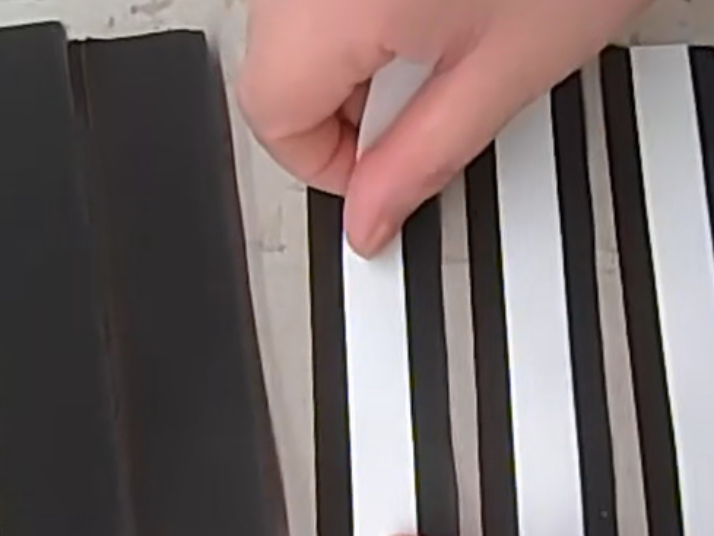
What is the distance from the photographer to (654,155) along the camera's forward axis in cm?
28.5

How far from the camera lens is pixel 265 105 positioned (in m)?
0.227

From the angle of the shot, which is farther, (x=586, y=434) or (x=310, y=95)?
(x=586, y=434)

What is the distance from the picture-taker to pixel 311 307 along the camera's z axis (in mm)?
258

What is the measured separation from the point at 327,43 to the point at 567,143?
0.083m

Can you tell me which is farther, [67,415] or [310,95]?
[67,415]

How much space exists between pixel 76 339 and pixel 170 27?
8.6 centimetres

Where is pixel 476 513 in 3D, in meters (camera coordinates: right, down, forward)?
(0.028, 0.059, 0.250)

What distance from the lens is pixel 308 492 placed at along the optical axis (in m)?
0.247

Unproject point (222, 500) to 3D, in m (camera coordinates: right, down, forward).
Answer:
(-0.032, 0.056, 0.244)

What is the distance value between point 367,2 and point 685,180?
11.8cm

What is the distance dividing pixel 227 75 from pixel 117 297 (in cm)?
6.5

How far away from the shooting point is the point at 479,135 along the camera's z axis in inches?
9.22

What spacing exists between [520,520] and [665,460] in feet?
0.125

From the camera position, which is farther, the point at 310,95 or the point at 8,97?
the point at 8,97

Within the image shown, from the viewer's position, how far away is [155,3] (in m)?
0.274

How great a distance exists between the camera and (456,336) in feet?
0.859

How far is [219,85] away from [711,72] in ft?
0.422

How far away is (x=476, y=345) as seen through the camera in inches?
10.35

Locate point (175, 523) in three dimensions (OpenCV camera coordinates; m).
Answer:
(-0.043, 0.061, 0.241)

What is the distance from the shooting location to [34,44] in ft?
0.874
